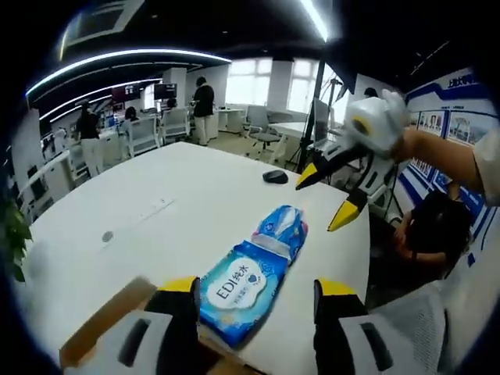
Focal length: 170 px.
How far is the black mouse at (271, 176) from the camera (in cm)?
66.6
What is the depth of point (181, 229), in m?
0.373
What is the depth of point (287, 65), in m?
3.220
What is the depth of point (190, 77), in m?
4.328
